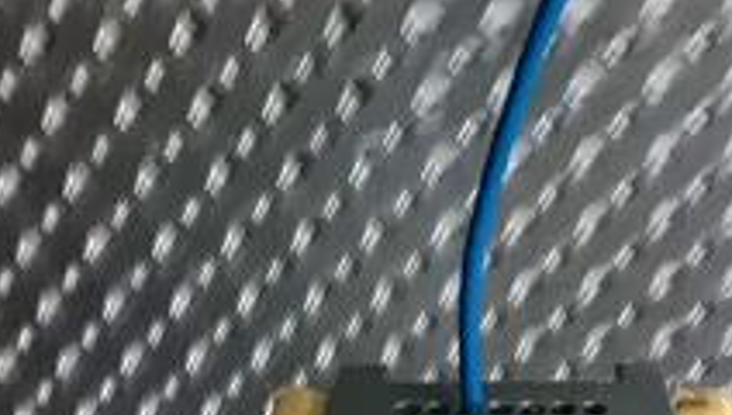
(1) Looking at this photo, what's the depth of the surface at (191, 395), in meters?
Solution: 0.328 m
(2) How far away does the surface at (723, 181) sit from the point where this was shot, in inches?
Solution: 10.6 in
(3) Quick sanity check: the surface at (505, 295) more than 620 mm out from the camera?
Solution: nope
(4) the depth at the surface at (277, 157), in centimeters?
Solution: 28.8 cm
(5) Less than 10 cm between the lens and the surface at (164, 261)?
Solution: nope
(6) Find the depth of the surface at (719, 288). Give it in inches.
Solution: 11.2 in
